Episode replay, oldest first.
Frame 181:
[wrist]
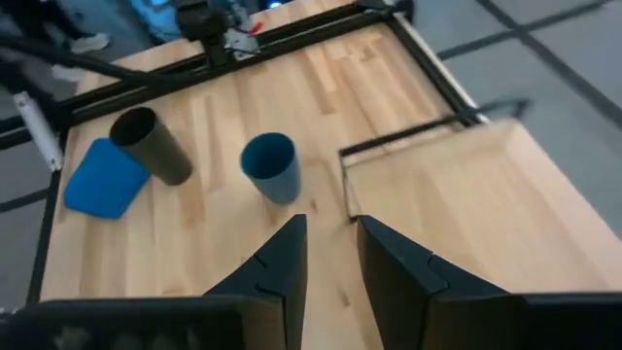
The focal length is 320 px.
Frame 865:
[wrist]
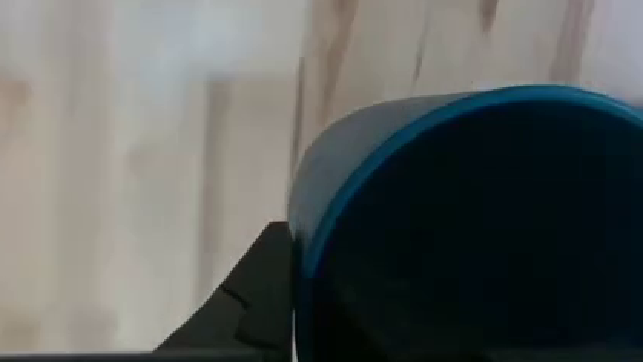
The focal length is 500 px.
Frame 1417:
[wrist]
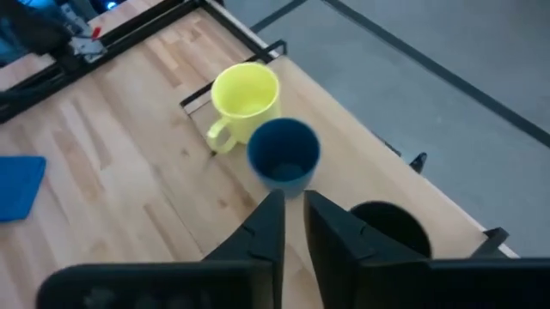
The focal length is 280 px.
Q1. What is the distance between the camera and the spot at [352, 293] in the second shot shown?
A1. roughly 7.7 centimetres

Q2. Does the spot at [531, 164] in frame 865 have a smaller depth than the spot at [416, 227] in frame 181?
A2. yes

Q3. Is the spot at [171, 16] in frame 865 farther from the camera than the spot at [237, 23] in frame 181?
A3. no

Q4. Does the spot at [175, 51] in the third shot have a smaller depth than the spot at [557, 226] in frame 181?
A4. no

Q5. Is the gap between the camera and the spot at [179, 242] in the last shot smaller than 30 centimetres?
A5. no

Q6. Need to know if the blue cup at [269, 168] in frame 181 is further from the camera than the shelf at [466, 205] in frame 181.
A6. yes

